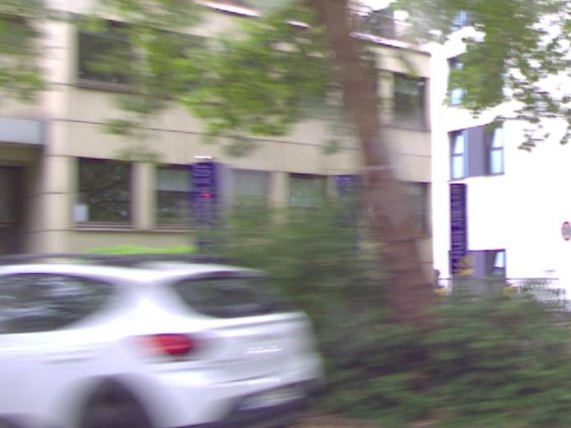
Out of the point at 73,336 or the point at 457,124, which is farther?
the point at 457,124

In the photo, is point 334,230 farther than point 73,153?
No

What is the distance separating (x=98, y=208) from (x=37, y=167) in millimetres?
5094

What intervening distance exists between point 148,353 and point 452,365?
310cm

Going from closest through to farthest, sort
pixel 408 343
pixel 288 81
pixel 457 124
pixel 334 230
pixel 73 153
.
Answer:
pixel 408 343, pixel 334 230, pixel 288 81, pixel 73 153, pixel 457 124

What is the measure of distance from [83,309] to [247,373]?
3.94 feet

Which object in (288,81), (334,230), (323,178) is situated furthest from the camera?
(288,81)

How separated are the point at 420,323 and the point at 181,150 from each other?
12.3 m

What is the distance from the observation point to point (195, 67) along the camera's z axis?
558 inches

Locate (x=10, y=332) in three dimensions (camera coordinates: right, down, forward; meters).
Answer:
(-1.84, 0.80, 6.54)

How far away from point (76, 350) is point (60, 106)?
13311 mm

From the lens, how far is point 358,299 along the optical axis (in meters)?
9.12

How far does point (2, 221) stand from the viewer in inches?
787

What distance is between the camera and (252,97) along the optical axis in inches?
562

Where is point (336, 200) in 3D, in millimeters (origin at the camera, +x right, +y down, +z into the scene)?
(601, -147, 9852)

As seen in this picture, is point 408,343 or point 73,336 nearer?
point 73,336

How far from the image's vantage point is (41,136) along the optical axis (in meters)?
18.7

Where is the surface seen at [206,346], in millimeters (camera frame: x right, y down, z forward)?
(-492, 841, 5899)

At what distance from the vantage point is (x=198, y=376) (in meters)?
5.79

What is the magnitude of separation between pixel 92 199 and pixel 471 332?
18.1 m

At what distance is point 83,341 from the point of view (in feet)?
20.1

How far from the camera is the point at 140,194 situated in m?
19.4

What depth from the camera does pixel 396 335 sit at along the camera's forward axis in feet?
26.0
